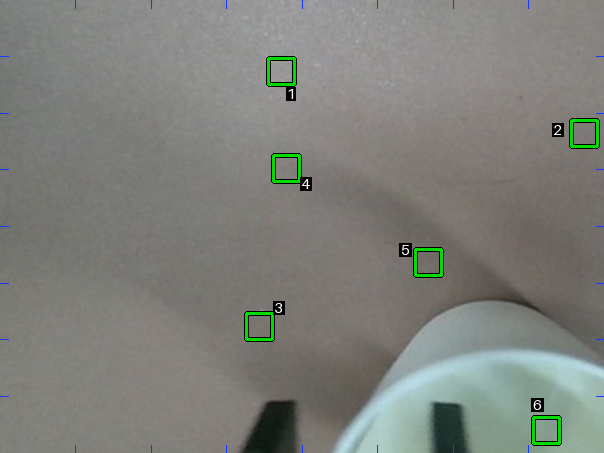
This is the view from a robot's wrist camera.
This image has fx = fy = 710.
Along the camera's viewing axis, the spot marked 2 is 19.5 cm out.
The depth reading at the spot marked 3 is 22.7 cm.
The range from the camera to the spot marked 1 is 21.2 cm.
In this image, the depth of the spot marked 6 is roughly 20.9 cm.
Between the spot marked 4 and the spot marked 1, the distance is 2.9 cm.
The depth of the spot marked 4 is 21.6 cm.
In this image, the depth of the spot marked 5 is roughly 21.1 cm.
